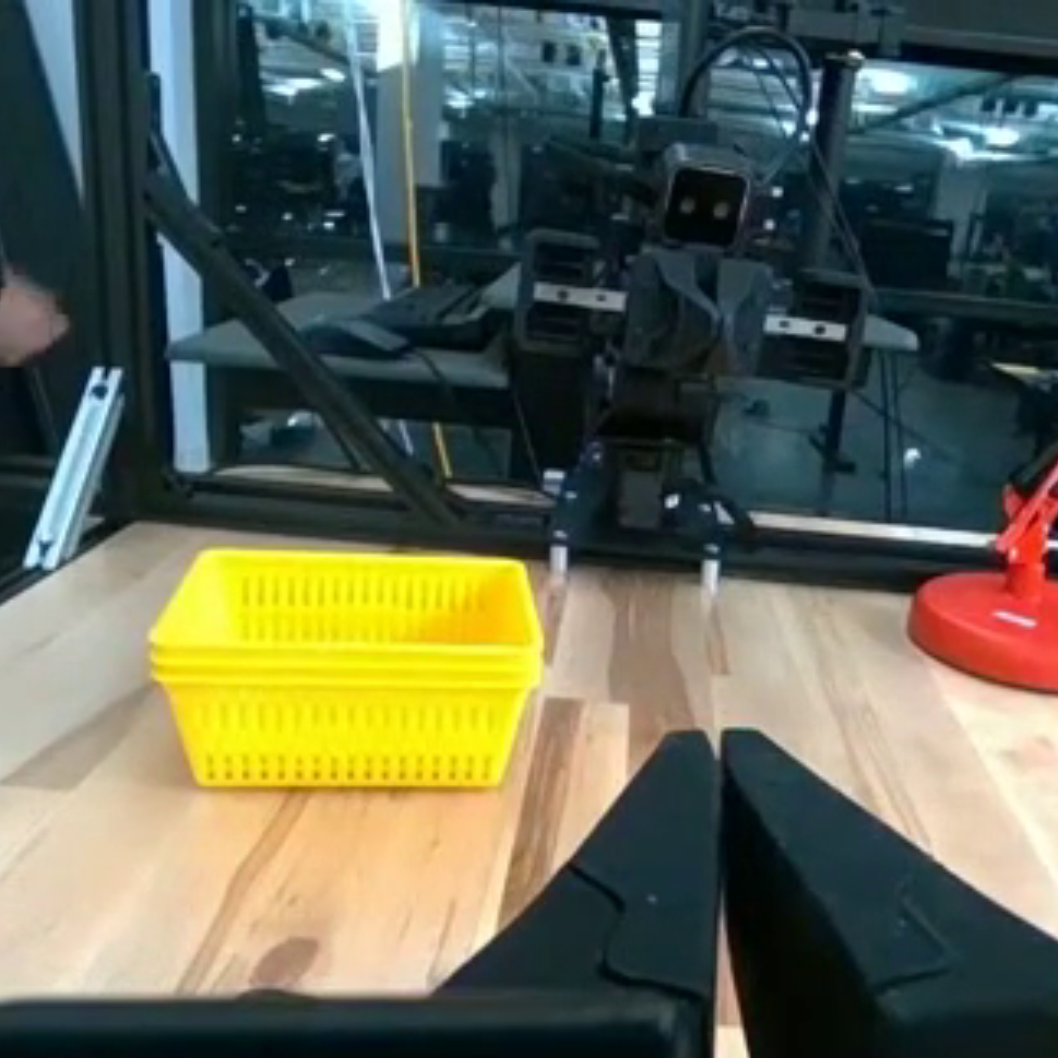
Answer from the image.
Determine whether the yellow basket is wider than 3 inches.
=> yes
Compare the depth of the yellow basket and the red lamp. Which is farther?
=> the red lamp
